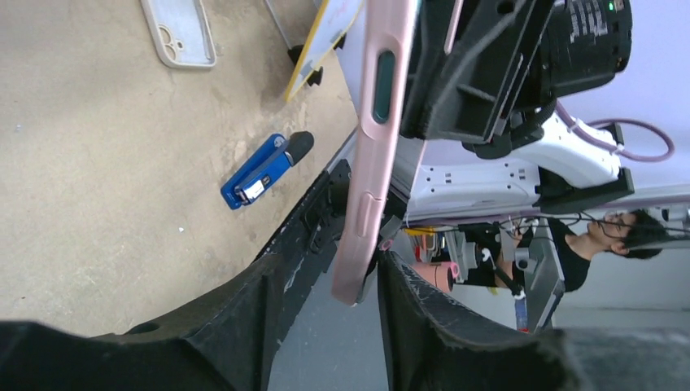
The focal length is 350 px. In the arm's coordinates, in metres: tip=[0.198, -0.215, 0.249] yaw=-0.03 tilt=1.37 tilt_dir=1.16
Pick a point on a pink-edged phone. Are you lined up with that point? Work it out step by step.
Pink-edged phone: at (384, 76)
Spot straight below the gripper: (51, 279)
Gap right in the picture ≈ -0.059 m (as if seen from straight overhead; perspective puts the point's pixel right of the landing spot)
Gap up in the picture ≈ 0.033 m
Picture right, in the arm's axes = (cos(yaw), sin(yaw)) = (cos(-0.03), sin(-0.03)) = (1.000, -0.030)
Picture up, in the arm's axes = (-sin(yaw), cos(yaw)) = (0.030, 1.000)
Move = gap right × picture right + gap up × picture up = -0.059 × (1.000, -0.030) + 0.033 × (0.030, 1.000) = (-0.058, 0.035) m
Goal = tip + move = (0.198, -0.215) + (-0.058, 0.035) = (0.140, -0.180) m
Length of the move = √((-0.058)² + 0.035²) = 0.068 m
Lined up (within 0.02 m)? 0.068 ≥ 0.02, so no
